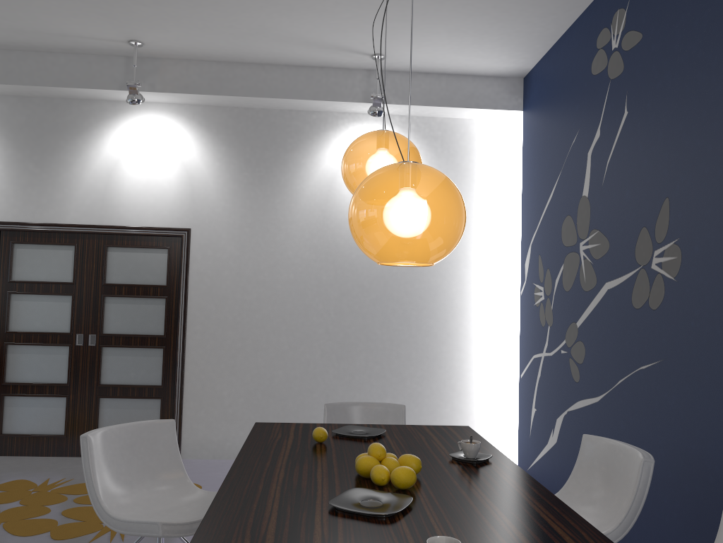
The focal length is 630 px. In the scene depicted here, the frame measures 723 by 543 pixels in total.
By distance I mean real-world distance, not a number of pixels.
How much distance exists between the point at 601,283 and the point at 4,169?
5091 millimetres

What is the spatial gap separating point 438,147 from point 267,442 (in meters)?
3.82

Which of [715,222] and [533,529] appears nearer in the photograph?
[533,529]

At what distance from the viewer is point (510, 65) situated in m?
5.38

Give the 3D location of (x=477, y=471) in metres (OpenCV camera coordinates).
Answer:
(0.44, 0.76, 2.38)

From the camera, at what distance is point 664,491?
10.4 ft

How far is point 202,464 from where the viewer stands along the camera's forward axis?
5.40m

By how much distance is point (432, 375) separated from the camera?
5.76 meters

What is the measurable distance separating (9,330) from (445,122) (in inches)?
173

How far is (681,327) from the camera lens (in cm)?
307

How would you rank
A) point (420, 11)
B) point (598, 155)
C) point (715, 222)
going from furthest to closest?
point (420, 11) → point (598, 155) → point (715, 222)

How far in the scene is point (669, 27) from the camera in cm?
327

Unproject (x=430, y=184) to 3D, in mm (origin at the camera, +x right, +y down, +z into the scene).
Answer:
(194, -246, 1763)

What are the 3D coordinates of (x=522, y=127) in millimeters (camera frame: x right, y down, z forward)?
(1526, -1365, 5950)

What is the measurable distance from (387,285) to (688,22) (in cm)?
330

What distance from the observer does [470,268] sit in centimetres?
584

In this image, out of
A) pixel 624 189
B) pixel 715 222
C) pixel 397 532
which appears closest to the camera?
pixel 397 532

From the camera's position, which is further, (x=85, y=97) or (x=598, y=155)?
(x=85, y=97)

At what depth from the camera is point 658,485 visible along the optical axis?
10.6 ft

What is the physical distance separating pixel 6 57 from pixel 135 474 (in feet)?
13.7

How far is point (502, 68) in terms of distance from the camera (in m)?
5.46

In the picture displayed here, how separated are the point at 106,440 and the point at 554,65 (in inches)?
162

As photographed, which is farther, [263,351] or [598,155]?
[263,351]
